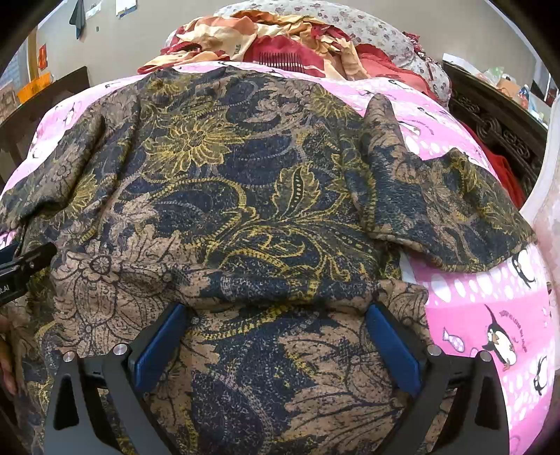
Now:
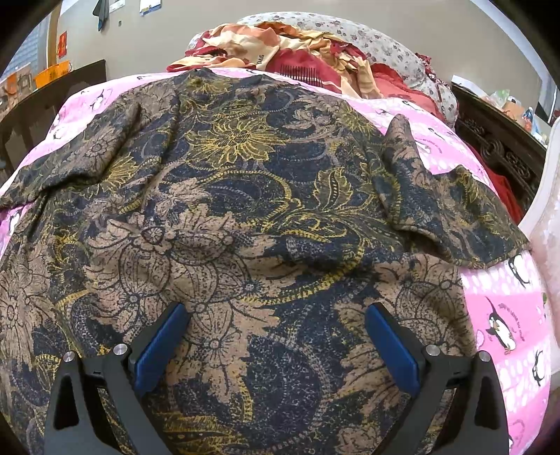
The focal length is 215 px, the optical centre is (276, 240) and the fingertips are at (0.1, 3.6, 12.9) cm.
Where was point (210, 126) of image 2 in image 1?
[167, 131]
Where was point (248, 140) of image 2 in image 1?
[203, 142]
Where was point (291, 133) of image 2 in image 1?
[253, 128]
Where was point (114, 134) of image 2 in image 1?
[77, 153]
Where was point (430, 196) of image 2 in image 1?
[415, 193]
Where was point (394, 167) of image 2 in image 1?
[371, 158]
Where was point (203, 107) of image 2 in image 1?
[163, 110]
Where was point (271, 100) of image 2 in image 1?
[233, 93]
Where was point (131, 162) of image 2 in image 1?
[93, 181]
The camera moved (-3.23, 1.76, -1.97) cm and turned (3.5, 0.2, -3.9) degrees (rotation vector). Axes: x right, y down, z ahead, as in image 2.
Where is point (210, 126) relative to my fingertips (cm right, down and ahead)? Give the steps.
Same point in image 1: (167, 131)
Lens distortion: too large to triangulate
Estimated depth ≈ 20.5 cm
Right of the camera ≈ -7.3 cm
Down from the camera ≈ -12.5 cm
From the fingertips = (right, down, depth) - fingertips = (-7.3, -12.5, 20.5) - (0.1, 3.6, 12.9) = (-7.4, -16.1, 7.6) cm
Is that point where the fingertips would close? no
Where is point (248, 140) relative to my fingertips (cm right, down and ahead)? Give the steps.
Same point in image 1: (203, 142)
Lens distortion: too large to triangulate
Estimated depth ≈ 19.5 cm
Right of the camera ≈ -2.8 cm
Down from the camera ≈ -9.9 cm
From the fingertips = (right, down, depth) - fingertips = (-2.8, -9.9, 19.5) - (0.1, 3.6, 12.9) = (-2.9, -13.5, 6.6) cm
Is that point where the fingertips would close? no
